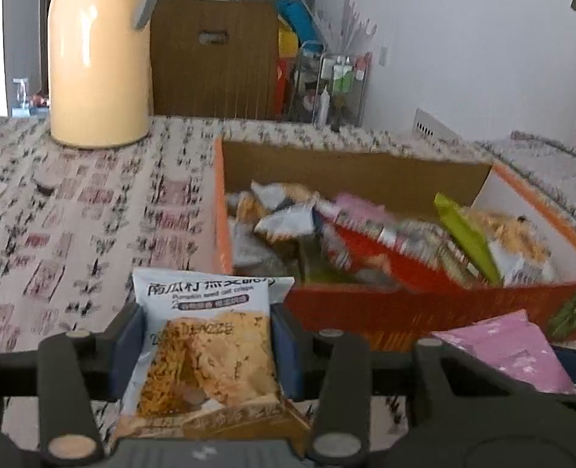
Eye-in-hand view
Q1. Along the optical axis, what's the offset from the spot at pixel (173,167) to the spot at pixel (253,93)?
A1. 73.0 cm

Q2. Is the spot at pixel (137,165) nearer than 30 cm to the camera or not? Answer yes or no.
A2. no

Q3. dist the spot at pixel (230,136) to the spot at pixel (252,85)?
A3. 65.2 cm

